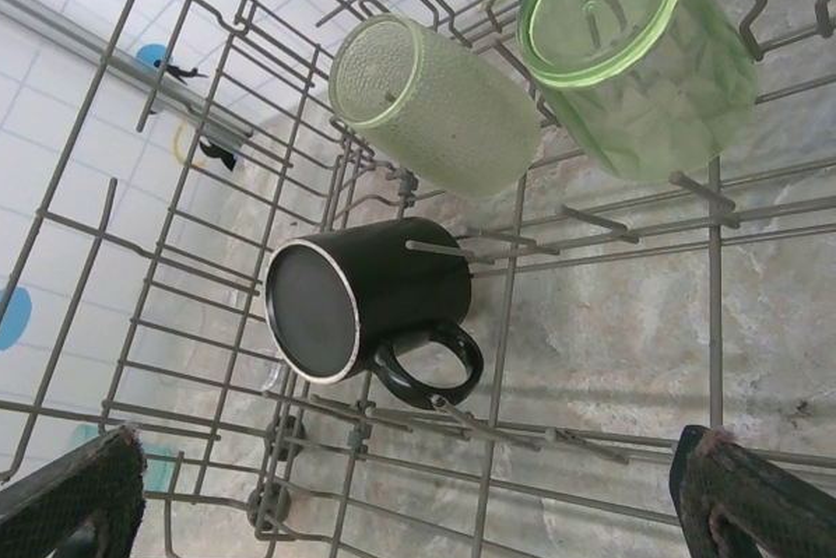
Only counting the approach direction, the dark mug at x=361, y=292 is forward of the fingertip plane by 165mm.
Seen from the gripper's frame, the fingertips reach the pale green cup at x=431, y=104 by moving 14mm right, 23mm up and 203mm forward.
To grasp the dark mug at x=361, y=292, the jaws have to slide left.
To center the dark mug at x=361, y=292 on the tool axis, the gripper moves 20mm left and 61mm down.
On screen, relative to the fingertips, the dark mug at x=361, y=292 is higher.
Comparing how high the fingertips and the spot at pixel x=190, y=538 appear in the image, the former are higher.
